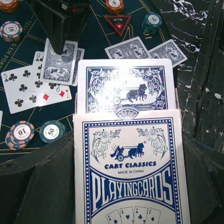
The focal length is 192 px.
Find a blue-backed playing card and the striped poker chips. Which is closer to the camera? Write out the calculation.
Blue-backed playing card: pixel (121, 86), depth ≈ 12.2 cm
Striped poker chips: pixel (22, 135), depth ≈ 32.8 cm
Compare the depths: 12.2 < 32.8
Closer to the camera: blue-backed playing card
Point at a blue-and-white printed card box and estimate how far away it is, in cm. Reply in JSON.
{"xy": [130, 175], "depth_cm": 10.7}
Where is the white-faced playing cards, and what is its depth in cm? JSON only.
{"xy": [25, 86], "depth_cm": 36.6}
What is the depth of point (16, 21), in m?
0.403
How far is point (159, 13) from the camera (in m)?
0.475
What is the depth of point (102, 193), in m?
0.104
